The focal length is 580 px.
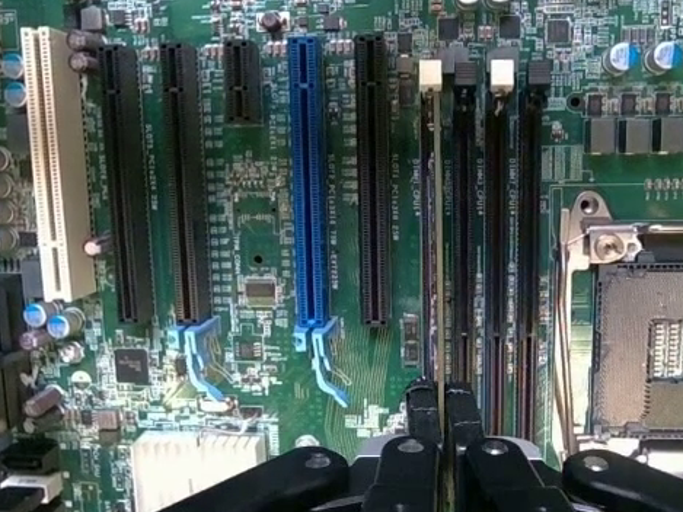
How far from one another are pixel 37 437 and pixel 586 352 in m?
0.19

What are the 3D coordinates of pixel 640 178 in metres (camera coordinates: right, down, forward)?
(0.093, -0.024, 0.170)

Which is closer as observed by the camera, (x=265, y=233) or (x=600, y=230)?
(x=600, y=230)

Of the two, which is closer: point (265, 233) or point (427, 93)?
point (427, 93)

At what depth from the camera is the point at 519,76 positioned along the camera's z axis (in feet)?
0.55

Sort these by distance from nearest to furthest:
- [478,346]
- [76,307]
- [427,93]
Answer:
[427,93] < [478,346] < [76,307]

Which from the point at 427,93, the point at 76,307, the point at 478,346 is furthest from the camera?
the point at 76,307

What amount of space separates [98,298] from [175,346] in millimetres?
40

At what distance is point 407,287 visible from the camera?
18.7cm

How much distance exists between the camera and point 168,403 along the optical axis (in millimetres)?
208

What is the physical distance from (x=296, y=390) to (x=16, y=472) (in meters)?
0.10

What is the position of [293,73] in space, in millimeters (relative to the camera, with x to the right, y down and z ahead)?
(-15, -56, 174)

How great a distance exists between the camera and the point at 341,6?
0.577ft

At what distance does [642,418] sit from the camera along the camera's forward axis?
18.0cm

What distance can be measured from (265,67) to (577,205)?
10.8 centimetres

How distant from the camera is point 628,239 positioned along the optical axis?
17.0 centimetres

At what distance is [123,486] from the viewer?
0.22 m

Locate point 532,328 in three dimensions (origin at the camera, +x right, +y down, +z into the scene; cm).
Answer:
(6.1, 2.3, 18.0)

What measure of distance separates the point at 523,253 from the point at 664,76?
69mm

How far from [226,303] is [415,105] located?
9.1cm

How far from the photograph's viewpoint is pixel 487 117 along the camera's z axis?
0.560ft

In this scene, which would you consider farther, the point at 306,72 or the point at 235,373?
the point at 235,373

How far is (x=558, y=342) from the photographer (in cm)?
18.0
